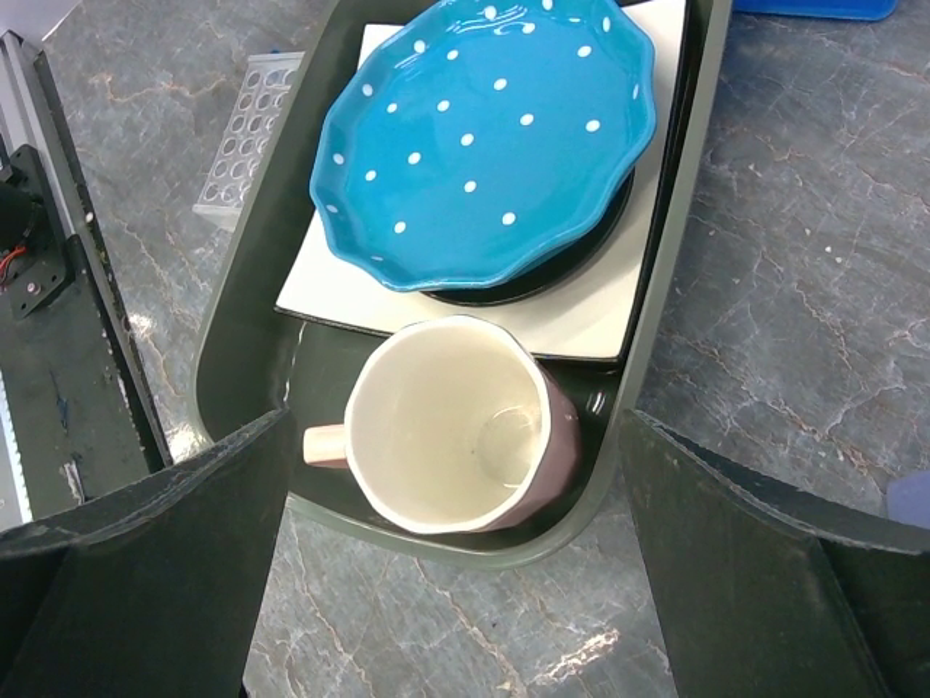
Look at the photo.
lateral correction for the blue dotted plate at [483, 138]: right: 0.6 inches
the pink mug at [457, 439] depth along approach from the fingertips: 2.9 inches
